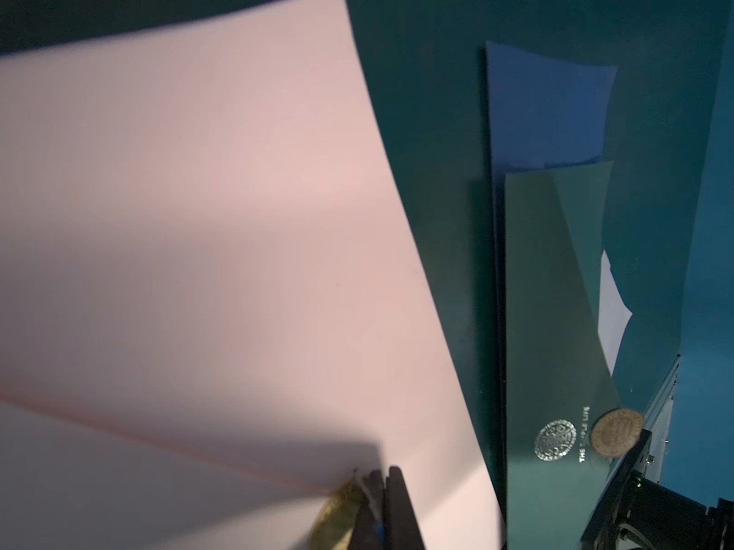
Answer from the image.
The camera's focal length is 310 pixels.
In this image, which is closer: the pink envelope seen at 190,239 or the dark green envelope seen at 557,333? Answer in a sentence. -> Of the pink envelope seen at 190,239 and the dark green envelope seen at 557,333, the one in front from the camera's view is the pink envelope.
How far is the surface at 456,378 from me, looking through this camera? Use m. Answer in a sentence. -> In this image, the depth of the surface at 456,378 is roughly 0.113 m.
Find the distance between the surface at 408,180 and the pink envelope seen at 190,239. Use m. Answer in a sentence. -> A straight line from the surface at 408,180 to the pink envelope seen at 190,239 would be 0.057 m long.
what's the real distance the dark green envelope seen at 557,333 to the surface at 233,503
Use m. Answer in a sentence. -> The distance of the dark green envelope seen at 557,333 from the surface at 233,503 is about 0.121 m.
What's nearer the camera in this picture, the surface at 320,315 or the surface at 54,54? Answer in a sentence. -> Weighing the surface at 320,315 against the surface at 54,54 for camera distance, the nearer is the surface at 54,54.
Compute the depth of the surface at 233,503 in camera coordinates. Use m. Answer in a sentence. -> From the lens, the surface at 233,503 is about 0.068 m away.
